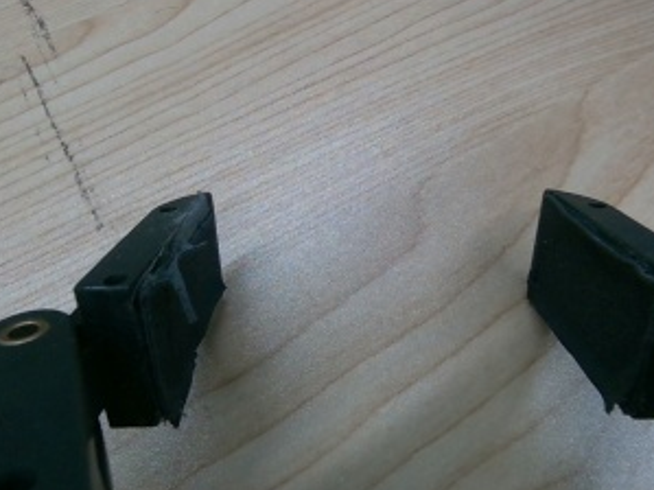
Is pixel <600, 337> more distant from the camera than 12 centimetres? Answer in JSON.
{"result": false}
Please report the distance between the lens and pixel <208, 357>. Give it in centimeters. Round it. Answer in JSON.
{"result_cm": 10}
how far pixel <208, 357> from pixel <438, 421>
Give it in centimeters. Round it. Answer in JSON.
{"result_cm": 5}
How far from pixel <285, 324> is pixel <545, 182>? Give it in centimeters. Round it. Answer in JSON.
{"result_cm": 7}
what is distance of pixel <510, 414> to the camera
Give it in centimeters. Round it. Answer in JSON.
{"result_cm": 9}
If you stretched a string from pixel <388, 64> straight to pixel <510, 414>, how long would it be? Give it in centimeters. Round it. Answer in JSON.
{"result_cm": 10}
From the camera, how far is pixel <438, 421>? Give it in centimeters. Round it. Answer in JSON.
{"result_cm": 9}
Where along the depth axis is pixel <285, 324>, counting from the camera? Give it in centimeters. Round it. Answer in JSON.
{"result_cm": 10}
